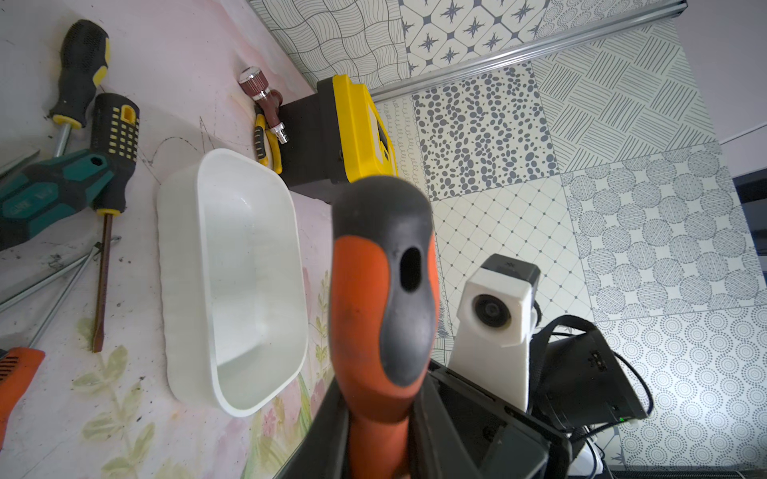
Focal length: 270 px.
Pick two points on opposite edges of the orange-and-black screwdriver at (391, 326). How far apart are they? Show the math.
Real size ≈ 2.5 cm
Edges: (329, 325), (435, 328)
Apparent size = √((435 − 329)² + (328 − 325)²) = 106 px
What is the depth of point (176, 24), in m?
0.321
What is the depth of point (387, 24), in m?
0.613
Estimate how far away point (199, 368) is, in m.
0.219
